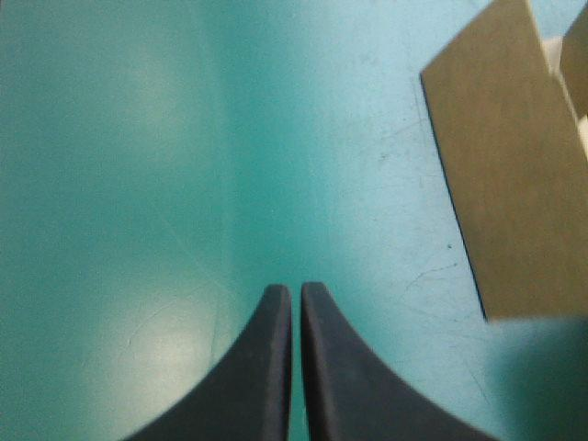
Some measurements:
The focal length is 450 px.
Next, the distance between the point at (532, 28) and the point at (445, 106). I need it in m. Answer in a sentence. The vector from the point at (532, 28) to the point at (445, 106) has a length of 0.090 m.
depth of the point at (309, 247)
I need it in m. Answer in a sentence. The camera is separated from the point at (309, 247) by 0.333 m.
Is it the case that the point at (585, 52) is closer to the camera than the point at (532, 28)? Nope.
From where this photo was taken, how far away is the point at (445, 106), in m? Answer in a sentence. The z-distance from the camera to the point at (445, 106) is 0.319 m.
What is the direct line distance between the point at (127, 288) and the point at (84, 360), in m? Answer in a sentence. In the real scene, the point at (127, 288) and the point at (84, 360) are separated by 0.059 m, point to point.
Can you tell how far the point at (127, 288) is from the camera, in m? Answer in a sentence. Measured from the camera, the point at (127, 288) is 0.343 m away.
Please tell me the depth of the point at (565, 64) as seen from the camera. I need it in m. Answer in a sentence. In camera coordinates, the point at (565, 64) has a depth of 0.307 m.
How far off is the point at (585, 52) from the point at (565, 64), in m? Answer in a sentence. The point at (565, 64) and the point at (585, 52) sit about 0.023 m from each other.
